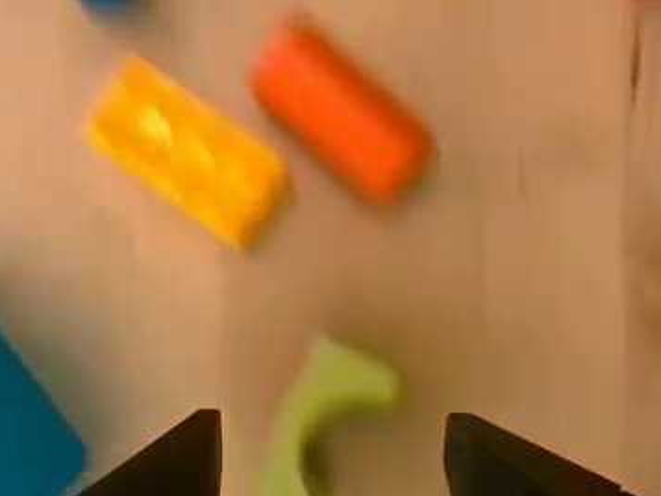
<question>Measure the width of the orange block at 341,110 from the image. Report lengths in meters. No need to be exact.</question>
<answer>0.03 meters</answer>
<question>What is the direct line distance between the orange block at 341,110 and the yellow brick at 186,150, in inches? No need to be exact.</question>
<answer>2 inches</answer>
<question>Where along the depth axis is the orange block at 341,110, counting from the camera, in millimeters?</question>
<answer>186 millimeters</answer>
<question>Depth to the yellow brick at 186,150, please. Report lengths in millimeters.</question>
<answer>199 millimeters</answer>
